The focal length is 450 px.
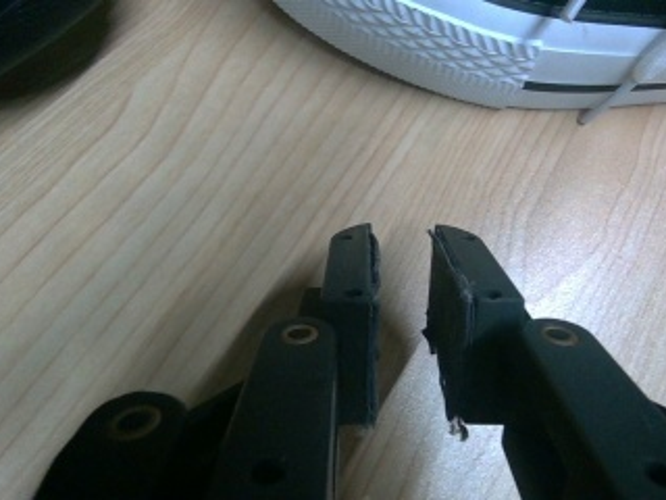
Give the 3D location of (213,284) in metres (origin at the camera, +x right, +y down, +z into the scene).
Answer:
(-0.031, 0.009, 0.121)

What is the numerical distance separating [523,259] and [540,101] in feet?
0.169

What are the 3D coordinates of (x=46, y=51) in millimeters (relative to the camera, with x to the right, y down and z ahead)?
(-87, -61, 143)

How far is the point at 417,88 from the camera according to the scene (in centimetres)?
14.4

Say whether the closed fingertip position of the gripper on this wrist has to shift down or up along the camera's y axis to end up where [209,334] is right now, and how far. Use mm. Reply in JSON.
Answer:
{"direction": "down", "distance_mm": 19}

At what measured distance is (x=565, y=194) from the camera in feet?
0.435

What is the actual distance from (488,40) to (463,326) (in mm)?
85

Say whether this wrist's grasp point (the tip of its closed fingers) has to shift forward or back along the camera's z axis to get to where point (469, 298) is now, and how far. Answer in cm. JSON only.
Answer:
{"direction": "back", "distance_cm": 3.8}

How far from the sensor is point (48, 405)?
4.32 inches

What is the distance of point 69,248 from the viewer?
12.3 centimetres

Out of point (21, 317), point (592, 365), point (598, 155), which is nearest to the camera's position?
point (592, 365)

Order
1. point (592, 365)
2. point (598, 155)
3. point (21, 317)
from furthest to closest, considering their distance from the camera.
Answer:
point (598, 155) > point (21, 317) > point (592, 365)

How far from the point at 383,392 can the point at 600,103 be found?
11.3cm

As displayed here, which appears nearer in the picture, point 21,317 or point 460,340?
point 460,340

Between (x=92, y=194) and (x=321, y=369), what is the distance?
3.80 inches

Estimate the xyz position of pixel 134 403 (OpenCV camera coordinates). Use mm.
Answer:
(-27, 21, 62)

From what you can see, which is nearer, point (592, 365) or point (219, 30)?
point (592, 365)

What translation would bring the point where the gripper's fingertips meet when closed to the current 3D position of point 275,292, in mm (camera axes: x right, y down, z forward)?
(-32, 9, 10)

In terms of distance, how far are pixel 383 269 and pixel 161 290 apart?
0.059 metres

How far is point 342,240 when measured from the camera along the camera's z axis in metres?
0.094

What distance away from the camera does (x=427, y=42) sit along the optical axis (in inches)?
4.86

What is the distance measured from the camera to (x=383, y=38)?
0.127 meters

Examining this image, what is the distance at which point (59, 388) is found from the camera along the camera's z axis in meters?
0.111

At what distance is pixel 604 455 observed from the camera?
0.047 meters

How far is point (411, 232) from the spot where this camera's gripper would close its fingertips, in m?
0.019

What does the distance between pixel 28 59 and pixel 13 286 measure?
2.81 inches

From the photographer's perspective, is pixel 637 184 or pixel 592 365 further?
pixel 637 184
